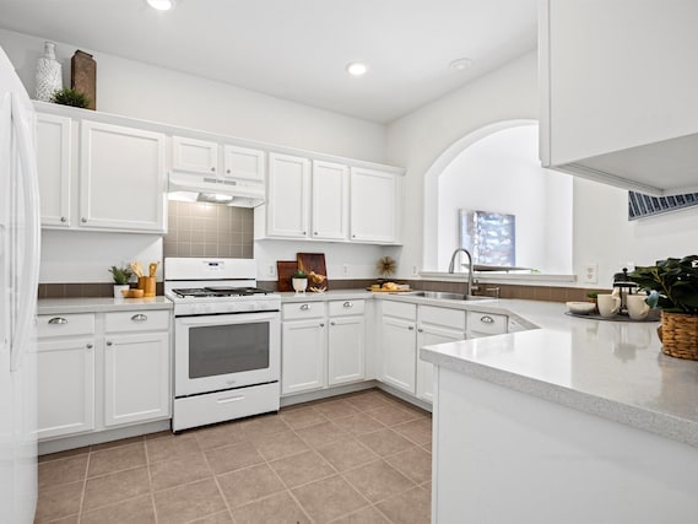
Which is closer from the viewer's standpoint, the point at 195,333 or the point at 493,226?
the point at 195,333

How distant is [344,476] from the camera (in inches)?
80.8

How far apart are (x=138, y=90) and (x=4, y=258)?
2.48m

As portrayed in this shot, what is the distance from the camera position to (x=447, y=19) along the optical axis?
2.50 metres

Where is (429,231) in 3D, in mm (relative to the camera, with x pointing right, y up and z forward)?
(808, 309, 3839)

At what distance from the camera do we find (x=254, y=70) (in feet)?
10.3

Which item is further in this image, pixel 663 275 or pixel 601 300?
pixel 601 300

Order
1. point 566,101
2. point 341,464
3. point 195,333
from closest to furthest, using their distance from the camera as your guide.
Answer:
point 566,101, point 341,464, point 195,333

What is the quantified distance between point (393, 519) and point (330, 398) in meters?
1.60

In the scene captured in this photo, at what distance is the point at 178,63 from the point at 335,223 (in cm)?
187

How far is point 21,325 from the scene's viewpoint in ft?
3.71

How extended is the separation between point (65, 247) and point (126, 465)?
1597 millimetres

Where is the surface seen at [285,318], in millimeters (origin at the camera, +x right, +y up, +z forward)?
(-516, -452, 3000)

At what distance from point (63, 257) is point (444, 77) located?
3334 mm

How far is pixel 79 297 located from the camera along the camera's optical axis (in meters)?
2.65

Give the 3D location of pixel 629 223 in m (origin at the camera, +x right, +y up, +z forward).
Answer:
(1.69, 0.23, 2.35)

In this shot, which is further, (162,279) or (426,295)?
(426,295)

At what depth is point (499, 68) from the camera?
3095mm

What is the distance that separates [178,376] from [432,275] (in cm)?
239

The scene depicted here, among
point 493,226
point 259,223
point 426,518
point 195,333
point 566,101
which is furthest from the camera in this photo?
point 493,226

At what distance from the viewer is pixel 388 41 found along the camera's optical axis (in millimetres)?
2739

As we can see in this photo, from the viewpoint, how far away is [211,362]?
8.61 feet

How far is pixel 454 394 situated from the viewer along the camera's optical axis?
1035 millimetres
